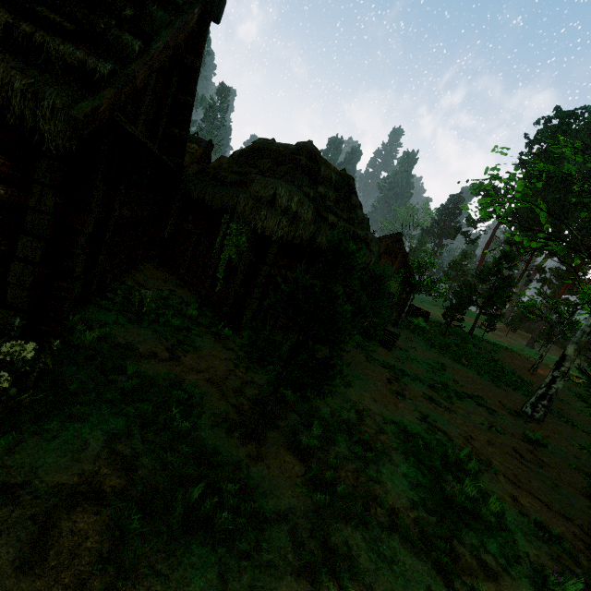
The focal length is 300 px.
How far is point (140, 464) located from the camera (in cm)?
370

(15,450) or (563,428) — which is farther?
(563,428)

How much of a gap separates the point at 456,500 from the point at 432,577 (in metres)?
1.89

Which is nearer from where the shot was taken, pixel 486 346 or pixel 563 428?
pixel 563 428

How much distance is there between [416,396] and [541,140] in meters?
59.6

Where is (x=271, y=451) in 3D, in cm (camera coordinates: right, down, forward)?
(-39, 255, 485)

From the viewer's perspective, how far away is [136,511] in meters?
3.18

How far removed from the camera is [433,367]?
14.6 meters

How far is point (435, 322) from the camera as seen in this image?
3262 centimetres

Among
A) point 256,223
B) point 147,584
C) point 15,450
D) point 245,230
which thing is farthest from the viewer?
point 245,230

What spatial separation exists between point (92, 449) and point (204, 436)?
4.77 feet

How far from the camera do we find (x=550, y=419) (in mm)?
13172

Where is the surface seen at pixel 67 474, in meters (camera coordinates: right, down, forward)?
(-2.50, 1.97, 3.25)

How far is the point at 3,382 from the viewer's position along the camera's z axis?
3.21 metres

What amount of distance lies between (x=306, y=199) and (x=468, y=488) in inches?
312

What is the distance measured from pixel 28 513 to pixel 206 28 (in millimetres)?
10256

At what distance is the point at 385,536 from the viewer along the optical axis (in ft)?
13.6

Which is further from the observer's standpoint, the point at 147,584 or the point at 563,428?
the point at 563,428

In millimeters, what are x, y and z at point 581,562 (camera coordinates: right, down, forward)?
(5074, 4746, 5246)

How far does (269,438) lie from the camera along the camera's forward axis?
16.8ft

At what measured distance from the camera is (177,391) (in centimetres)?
520

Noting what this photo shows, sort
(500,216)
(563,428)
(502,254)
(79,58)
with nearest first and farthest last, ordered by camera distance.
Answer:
(79,58), (563,428), (500,216), (502,254)

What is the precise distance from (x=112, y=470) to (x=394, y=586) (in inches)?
143
